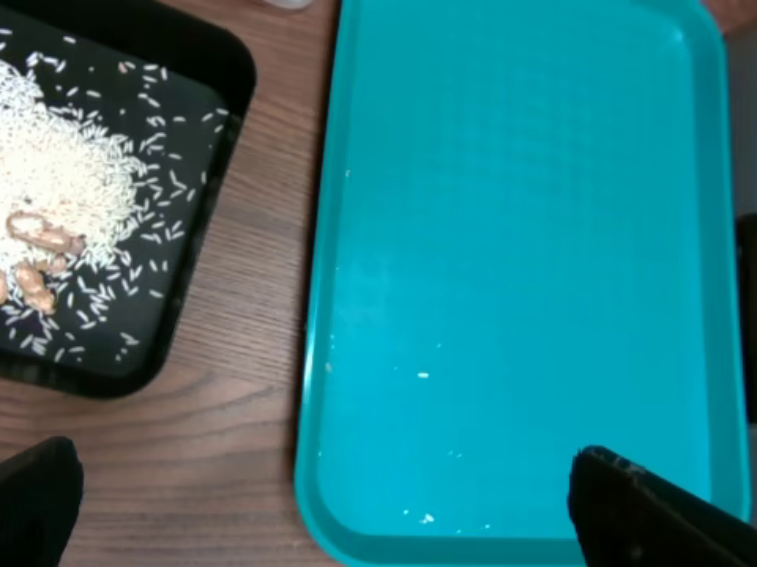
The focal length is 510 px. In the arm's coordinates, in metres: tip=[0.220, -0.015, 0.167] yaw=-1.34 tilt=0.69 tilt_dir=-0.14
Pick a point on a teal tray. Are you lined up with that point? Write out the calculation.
Teal tray: pixel (524, 328)
Going straight down, the gripper lands at: (227, 408)
Gap right in the image ≈ 0.179 m
Gap up in the image ≈ 0.046 m
Image right, in the arm's axes = (cos(yaw), sin(yaw)) = (cos(-1.34), sin(-1.34)) = (0.229, -0.973)
Image up, in the arm's axes = (-sin(yaw), cos(yaw)) = (0.973, 0.229)
Move = gap right × image right + gap up × image up = 0.179 × (0.229, -0.973) + 0.046 × (0.973, 0.229) = (0.086, -0.164) m
Goal = tip + move = (0.220, -0.015) + (0.086, -0.164) = (0.306, -0.179) m
Length of the move = √(0.086² + (-0.164)²) = 0.185 m
Lined up (within 0.02 m)? 0.185 ≥ 0.02, so no
